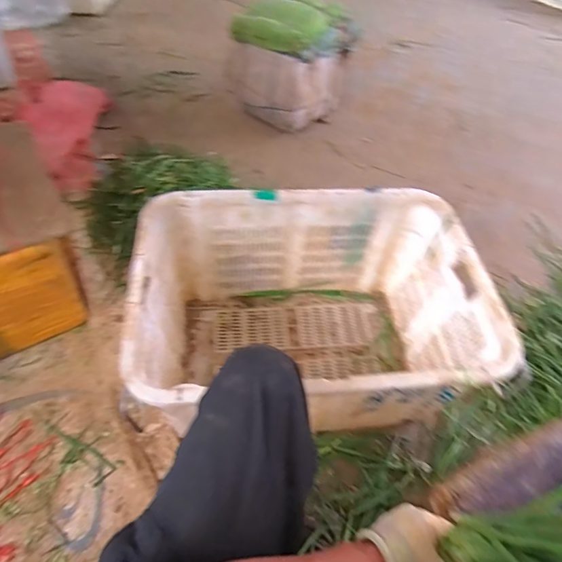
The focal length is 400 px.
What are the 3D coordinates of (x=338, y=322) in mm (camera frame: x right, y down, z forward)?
(156, 112, 1091)

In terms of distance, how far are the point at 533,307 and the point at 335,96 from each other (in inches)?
43.08

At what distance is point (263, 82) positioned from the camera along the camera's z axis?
1522 mm

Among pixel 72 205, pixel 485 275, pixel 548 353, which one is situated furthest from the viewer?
pixel 72 205

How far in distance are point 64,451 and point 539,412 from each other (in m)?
1.085

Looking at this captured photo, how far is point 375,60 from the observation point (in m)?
2.053

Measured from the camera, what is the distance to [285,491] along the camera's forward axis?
0.478 m

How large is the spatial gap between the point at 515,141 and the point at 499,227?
0.503 meters

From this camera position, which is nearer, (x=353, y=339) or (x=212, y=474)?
(x=212, y=474)

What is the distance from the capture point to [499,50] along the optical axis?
221.8 cm

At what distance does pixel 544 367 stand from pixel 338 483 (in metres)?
0.611

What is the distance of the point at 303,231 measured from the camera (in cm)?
94.9

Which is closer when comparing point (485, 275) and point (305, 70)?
point (485, 275)

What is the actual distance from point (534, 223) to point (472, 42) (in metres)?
1.465

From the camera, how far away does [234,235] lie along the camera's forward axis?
3.129ft

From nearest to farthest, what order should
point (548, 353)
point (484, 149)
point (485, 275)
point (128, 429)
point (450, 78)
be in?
1. point (485, 275)
2. point (128, 429)
3. point (548, 353)
4. point (484, 149)
5. point (450, 78)

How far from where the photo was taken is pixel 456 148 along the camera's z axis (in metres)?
1.599

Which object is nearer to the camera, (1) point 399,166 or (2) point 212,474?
(2) point 212,474

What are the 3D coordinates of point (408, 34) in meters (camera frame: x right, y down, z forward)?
(0.710, -1.374, 2.233)

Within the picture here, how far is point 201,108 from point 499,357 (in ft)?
4.949

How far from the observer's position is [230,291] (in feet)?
3.609

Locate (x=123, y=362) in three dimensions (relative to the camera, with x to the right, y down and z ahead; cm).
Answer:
(-24.5, 12.7, 62.5)

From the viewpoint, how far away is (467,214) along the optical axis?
1.391 metres
